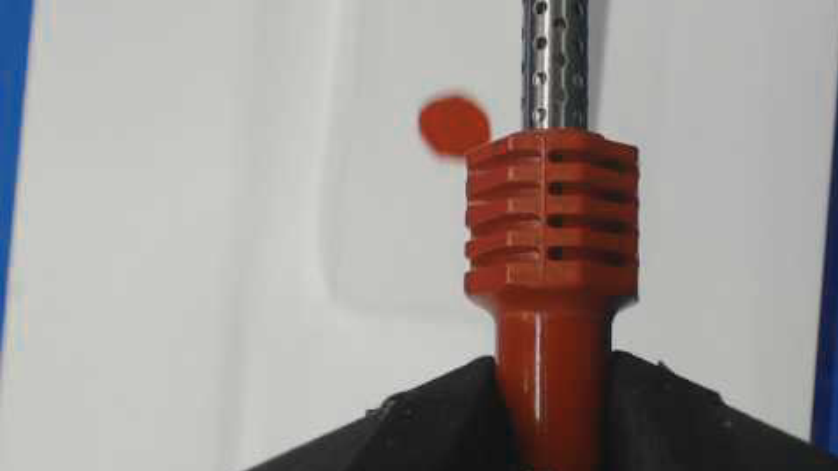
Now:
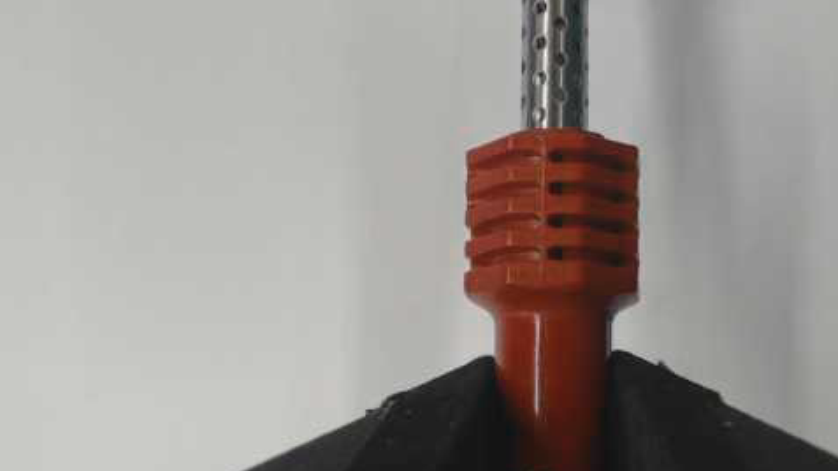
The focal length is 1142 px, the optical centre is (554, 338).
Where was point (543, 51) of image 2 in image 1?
moved
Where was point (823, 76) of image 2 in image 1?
hidden
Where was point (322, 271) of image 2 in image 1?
out of view
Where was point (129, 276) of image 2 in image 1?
out of view
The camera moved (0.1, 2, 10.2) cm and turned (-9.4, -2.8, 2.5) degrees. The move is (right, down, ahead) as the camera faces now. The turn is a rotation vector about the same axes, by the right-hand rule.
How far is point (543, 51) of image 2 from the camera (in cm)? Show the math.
Same point in image 1: it moved, so can't triangulate
Estimated depth: about 15.6 cm
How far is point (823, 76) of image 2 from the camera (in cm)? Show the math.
Same point in image 1: hidden, so can't triangulate
Estimated depth: about 21.7 cm
